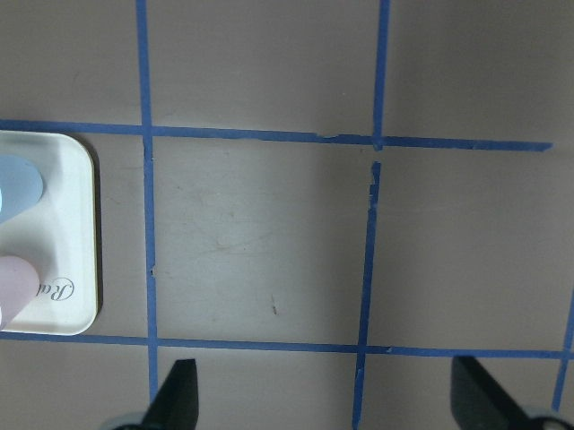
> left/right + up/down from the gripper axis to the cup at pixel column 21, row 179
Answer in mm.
273 millimetres to the left, 66 millimetres up.
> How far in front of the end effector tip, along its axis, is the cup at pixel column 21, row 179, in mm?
247 millimetres.
